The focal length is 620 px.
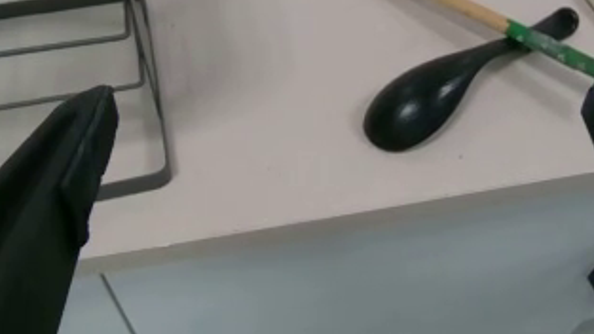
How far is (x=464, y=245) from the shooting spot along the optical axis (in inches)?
14.97

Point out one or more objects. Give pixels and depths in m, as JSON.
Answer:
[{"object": "black spoon", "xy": [437, 93], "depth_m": 0.319}]

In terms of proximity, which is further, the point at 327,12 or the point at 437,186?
the point at 327,12

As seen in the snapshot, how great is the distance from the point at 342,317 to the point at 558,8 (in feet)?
0.834

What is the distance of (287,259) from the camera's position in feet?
1.128

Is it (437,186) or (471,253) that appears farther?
(471,253)

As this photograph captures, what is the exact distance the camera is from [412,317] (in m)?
0.468

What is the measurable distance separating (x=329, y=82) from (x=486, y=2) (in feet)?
0.425

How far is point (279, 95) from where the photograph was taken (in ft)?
1.148

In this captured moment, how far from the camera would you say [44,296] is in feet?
0.307

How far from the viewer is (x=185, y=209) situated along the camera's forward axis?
303 millimetres

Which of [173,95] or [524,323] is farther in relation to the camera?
[524,323]

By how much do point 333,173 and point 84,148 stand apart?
0.706 ft

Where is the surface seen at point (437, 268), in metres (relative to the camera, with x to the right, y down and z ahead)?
(0.090, 0.065, 0.403)

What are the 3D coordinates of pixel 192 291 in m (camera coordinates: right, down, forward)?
(-0.059, 0.070, 0.355)

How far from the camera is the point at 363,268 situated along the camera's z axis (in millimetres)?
377

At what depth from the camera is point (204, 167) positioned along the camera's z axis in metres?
0.318
